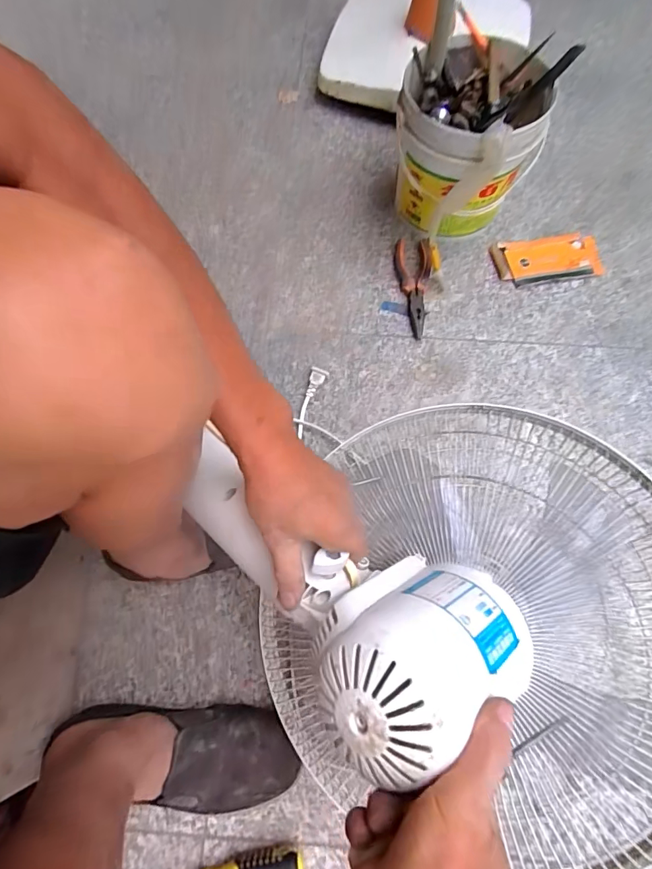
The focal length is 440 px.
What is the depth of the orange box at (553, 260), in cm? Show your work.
Edge pixels: (494, 265), (598, 252)
Real size across the view: about 16.6 cm
Size in pixels = sqrt((598 - 494)^2 + (265 - 252)^2) = 105 px
Distance = focal length * real size / size in pixels = 440 * 16.6 / 105 = 69.6 cm
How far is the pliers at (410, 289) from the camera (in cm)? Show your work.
Edge pixels: (418, 241), (418, 341)
Real size across the view: about 15.6 cm
Size in pixels = 341 - 241 = 100 px
Distance = focal length * real size / size in pixels = 440 * 15.6 / 100 = 68.6 cm
